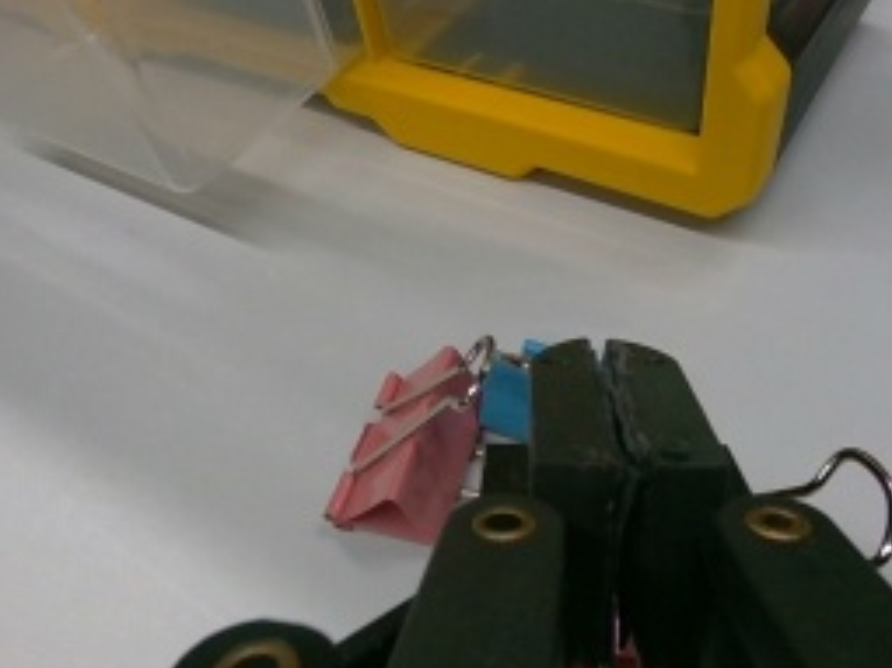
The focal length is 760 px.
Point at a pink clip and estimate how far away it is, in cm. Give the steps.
Location: (397, 487)
Opposite edges: (378, 533), (459, 355)
Apparent size = sqrt((459 - 378)^2 + (533 - 355)^2) = 196 px
Actual size ≈ 4.4 cm
Distance = focal length * actual size / apparent size = 760 * 4.4 / 196 = 17.1 cm
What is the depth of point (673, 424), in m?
0.086
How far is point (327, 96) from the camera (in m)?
0.266
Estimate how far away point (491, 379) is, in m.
0.175
